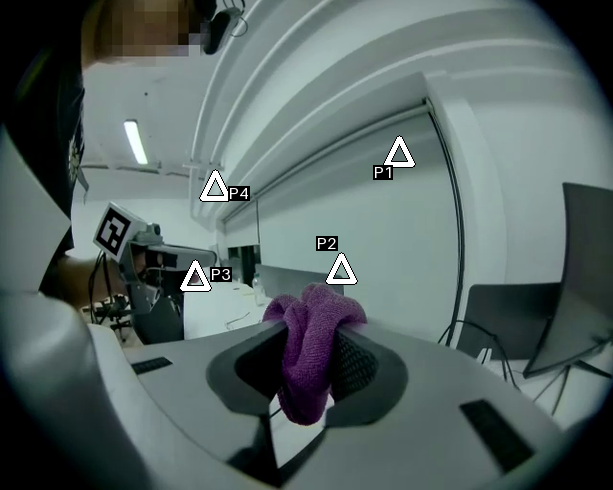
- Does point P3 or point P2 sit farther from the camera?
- Point P2
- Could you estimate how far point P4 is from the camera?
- 186 centimeters
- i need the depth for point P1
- 57 centimeters
